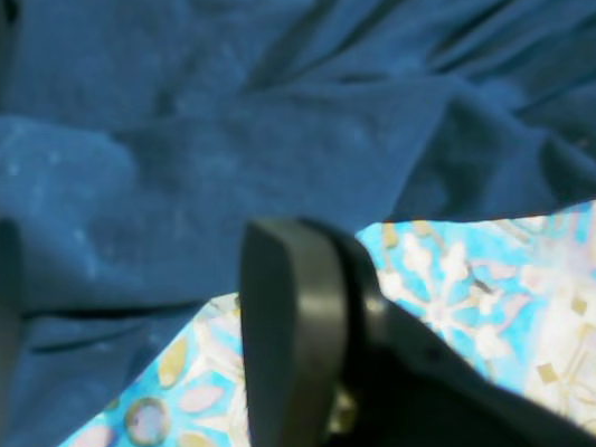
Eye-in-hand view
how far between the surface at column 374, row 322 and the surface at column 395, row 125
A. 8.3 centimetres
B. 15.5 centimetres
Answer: B
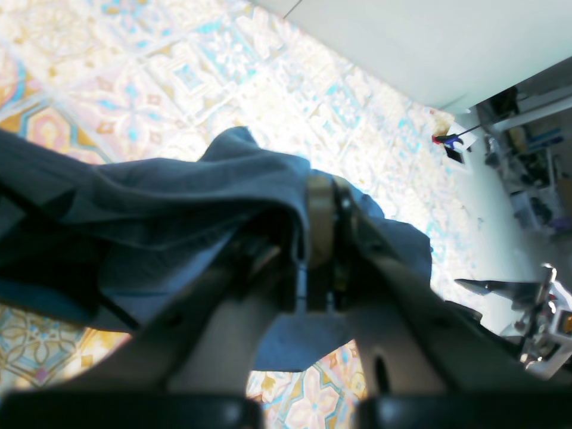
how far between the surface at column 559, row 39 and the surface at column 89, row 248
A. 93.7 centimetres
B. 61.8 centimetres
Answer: A
